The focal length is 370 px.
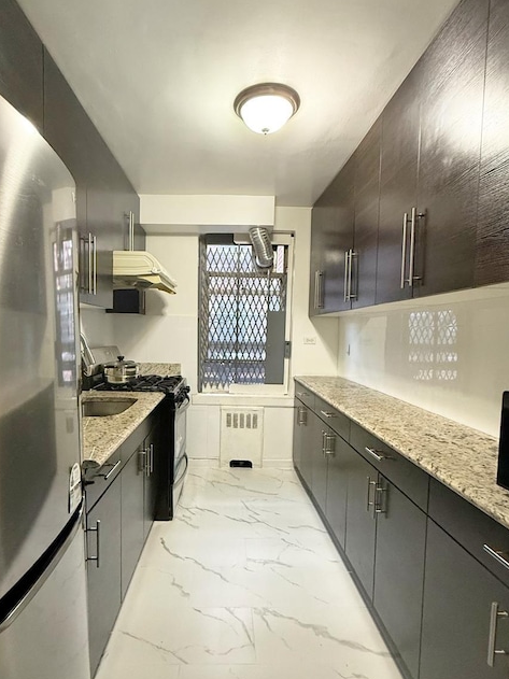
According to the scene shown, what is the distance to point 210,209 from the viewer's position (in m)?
3.27

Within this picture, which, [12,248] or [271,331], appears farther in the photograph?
[271,331]

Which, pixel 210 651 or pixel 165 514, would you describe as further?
pixel 165 514

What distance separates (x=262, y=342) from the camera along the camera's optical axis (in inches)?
147

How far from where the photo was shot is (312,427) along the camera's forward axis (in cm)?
286

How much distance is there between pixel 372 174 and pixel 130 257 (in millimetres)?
1519

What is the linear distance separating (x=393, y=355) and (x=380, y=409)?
2.01ft

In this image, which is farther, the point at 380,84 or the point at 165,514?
the point at 165,514

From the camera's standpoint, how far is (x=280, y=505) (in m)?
2.79

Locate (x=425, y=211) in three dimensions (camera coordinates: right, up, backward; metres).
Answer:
(0.68, 0.51, -1.60)

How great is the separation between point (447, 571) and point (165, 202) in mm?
3154

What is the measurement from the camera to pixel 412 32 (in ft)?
4.99

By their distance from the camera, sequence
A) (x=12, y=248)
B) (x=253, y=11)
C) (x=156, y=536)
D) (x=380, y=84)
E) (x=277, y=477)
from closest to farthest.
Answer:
(x=12, y=248)
(x=253, y=11)
(x=380, y=84)
(x=156, y=536)
(x=277, y=477)

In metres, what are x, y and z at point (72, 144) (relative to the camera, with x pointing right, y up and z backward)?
(-0.86, 0.91, -1.77)

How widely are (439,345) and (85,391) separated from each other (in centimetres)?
222

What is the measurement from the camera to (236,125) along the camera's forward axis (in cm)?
213

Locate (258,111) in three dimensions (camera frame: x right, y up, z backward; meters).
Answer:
(0.01, 1.09, -1.88)

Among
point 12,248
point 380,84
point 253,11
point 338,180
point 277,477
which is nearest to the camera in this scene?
point 12,248

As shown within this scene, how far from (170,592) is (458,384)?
1.75 metres

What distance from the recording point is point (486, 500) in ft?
3.14

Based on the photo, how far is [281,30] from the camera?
1479 millimetres

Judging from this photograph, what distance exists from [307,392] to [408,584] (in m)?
1.83

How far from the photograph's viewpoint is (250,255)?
12.3ft
